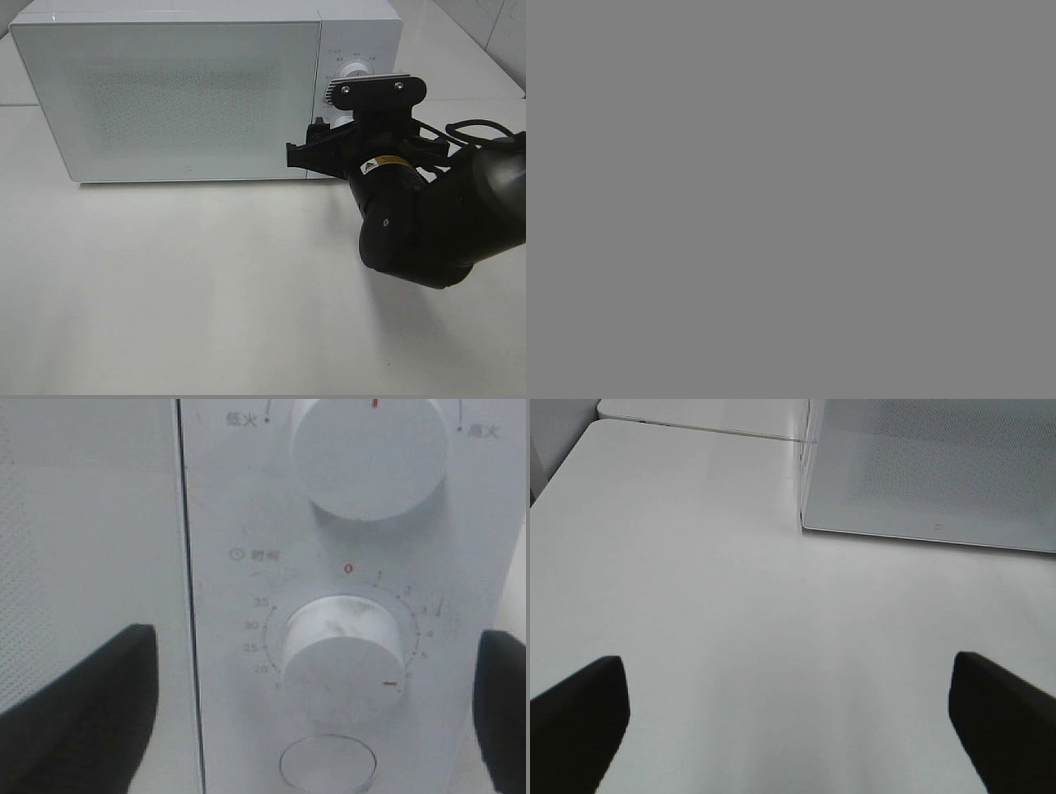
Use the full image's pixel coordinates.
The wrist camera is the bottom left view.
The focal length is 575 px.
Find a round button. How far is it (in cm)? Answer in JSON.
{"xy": [329, 768], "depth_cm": 21.2}
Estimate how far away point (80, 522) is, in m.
0.161
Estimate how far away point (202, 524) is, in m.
0.160
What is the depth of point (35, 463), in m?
0.152
